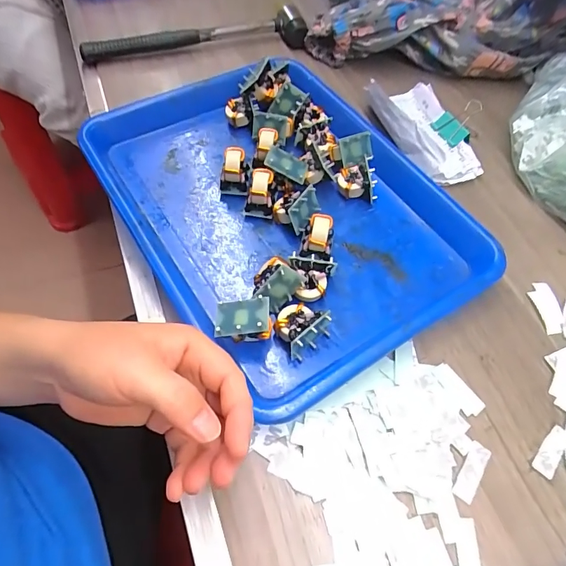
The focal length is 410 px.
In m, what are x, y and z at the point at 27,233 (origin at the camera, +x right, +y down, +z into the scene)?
(-0.951, -0.184, 1.532)

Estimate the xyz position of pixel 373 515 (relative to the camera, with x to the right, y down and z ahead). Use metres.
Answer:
(0.056, 0.144, 0.255)

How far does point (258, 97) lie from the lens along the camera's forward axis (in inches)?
16.29

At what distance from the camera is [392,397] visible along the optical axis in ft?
0.946

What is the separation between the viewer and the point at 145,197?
0.373 metres

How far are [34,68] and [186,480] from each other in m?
0.829

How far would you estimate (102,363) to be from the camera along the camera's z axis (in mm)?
201

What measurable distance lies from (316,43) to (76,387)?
1.562 ft

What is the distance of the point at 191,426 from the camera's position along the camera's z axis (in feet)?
0.652

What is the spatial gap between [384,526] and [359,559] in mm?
24

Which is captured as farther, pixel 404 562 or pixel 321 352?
pixel 321 352

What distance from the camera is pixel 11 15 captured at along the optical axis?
70.9 cm

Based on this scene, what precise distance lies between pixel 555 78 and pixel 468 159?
0.114m

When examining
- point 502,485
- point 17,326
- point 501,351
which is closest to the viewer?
point 17,326

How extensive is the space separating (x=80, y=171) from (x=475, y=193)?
3.512 feet

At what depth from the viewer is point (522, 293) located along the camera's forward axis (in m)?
0.342

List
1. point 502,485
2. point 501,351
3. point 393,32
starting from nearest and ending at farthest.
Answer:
1. point 502,485
2. point 501,351
3. point 393,32

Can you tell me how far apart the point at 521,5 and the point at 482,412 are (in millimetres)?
462

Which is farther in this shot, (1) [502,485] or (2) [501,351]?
(2) [501,351]

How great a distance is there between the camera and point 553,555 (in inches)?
9.84

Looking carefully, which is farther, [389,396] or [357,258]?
[357,258]

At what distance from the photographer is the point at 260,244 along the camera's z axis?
358 mm

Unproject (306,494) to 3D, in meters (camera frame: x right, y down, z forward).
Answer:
(0.015, 0.134, 0.260)
